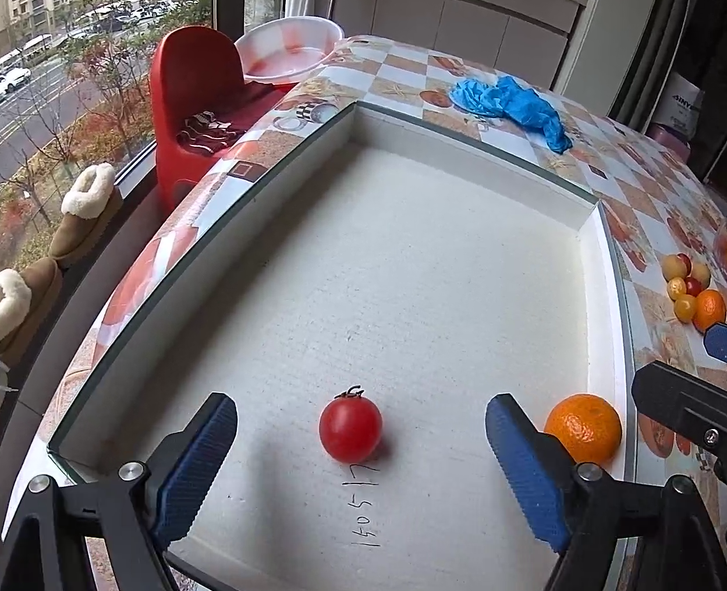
**Which of the orange mandarin at 583,428 or the surface at 626,234 is the shorter distance from the camera?**
orange mandarin at 583,428

**is the surface at 332,19 nearer to camera compared to the white tray at 415,274
(Y/N)**
N.

**The red tomato at 350,427: less than 8.9 centimetres from camera? (Y/N)**
N.

**How far from the red tomato at 350,427 is the orange mandarin at 583,428 in cm?**
9.5

**Is the surface at 311,138 at less than 10 centimetres from the camera? (Y/N)**
N.

